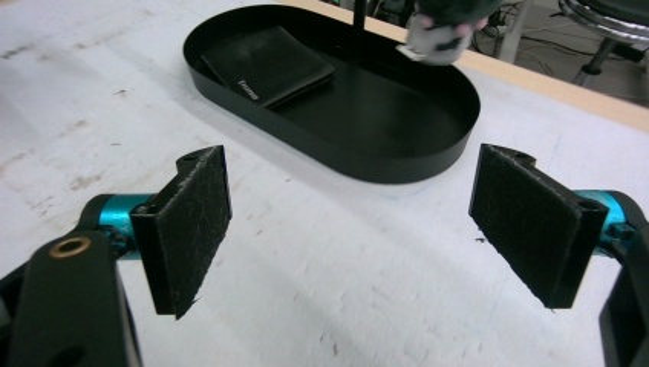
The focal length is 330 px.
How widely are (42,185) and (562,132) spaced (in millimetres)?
432

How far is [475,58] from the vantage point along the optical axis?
39.4 cm

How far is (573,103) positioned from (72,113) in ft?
1.57

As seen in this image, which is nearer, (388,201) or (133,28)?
(388,201)

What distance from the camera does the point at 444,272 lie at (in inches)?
8.25

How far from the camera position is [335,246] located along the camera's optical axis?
0.22m

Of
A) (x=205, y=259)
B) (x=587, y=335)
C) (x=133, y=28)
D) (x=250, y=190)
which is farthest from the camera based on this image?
(x=133, y=28)

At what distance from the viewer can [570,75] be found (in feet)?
4.74

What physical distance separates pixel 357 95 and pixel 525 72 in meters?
0.21

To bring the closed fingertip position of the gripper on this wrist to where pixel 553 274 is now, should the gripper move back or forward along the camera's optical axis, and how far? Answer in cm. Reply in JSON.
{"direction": "back", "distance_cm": 3.6}

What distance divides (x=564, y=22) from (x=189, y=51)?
7.018ft

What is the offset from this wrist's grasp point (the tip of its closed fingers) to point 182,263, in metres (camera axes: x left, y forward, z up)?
(0.043, -0.033, -0.013)

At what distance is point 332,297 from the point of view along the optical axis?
20.0 cm

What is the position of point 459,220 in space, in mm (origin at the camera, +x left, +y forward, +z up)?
(-96, 234, -27)

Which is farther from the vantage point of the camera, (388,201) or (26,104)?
(26,104)

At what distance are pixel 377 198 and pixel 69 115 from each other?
0.954ft

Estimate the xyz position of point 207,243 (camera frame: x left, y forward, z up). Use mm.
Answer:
(33, 94, -17)

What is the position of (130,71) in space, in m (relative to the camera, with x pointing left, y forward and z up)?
(0.205, 0.351, 0.119)

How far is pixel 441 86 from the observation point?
0.31m

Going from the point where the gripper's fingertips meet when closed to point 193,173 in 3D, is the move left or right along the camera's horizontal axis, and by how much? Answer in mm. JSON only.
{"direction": "left", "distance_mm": 44}

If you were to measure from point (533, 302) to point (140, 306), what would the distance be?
23.5 cm

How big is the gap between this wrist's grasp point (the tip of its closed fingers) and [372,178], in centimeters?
14.1

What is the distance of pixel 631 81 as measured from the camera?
4.546 feet

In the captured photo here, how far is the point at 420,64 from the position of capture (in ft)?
1.06

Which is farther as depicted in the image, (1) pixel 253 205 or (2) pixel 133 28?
(2) pixel 133 28

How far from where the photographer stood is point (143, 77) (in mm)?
344

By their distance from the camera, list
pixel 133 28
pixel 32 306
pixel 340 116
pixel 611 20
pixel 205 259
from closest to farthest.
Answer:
1. pixel 32 306
2. pixel 205 259
3. pixel 340 116
4. pixel 133 28
5. pixel 611 20
